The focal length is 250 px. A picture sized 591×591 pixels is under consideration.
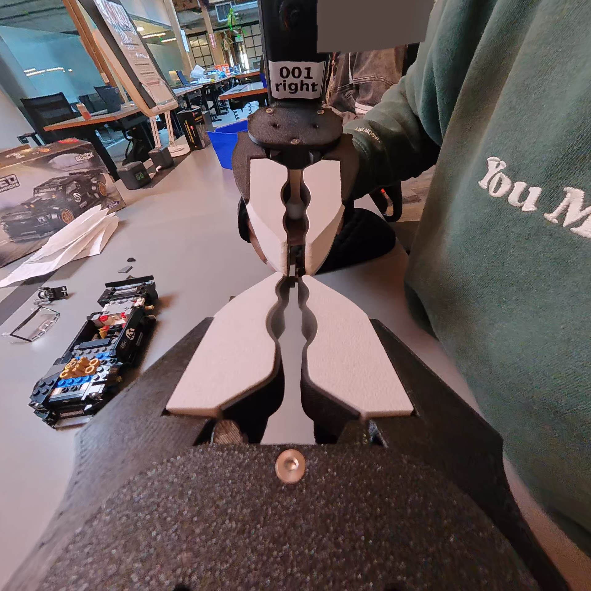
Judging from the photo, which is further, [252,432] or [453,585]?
[252,432]

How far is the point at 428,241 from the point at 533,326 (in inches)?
4.56

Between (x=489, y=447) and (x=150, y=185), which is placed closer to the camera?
(x=489, y=447)

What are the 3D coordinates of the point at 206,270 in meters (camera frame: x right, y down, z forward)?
(-0.132, -0.037, 0.369)

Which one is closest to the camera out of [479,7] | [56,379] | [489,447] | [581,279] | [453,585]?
[453,585]

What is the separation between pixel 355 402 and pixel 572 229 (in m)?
0.14

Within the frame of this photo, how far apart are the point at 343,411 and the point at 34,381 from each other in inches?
14.00

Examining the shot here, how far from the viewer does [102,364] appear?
0.778ft

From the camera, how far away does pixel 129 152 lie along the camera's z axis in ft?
12.45

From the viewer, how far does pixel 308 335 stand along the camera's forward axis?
101 millimetres

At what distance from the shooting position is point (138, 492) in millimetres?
45

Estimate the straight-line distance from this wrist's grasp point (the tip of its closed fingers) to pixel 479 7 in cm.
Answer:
25.2

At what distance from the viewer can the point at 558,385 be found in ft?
0.40

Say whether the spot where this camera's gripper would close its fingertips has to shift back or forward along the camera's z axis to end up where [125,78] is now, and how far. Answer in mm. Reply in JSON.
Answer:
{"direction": "forward", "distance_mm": 694}

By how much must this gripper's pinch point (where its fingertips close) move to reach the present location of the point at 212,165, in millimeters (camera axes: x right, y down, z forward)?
(-276, -423, 681)

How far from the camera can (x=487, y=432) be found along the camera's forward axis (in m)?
0.06

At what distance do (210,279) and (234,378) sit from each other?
0.997ft

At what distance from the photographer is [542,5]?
12.6 centimetres

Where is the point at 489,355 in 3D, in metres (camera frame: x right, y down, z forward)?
(0.128, 0.040, 0.163)

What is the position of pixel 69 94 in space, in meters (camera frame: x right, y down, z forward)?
(-4.047, -3.595, 4.444)

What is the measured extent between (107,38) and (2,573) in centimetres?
125.3

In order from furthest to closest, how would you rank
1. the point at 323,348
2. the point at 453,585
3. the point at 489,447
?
1. the point at 323,348
2. the point at 489,447
3. the point at 453,585

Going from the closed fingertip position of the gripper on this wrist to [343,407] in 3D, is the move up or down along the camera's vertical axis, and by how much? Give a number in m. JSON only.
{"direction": "down", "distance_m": 0.039}

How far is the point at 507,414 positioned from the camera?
0.16 m

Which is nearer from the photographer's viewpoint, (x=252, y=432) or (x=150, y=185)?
(x=252, y=432)

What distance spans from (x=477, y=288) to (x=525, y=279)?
33mm

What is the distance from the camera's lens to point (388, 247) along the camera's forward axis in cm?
33.6
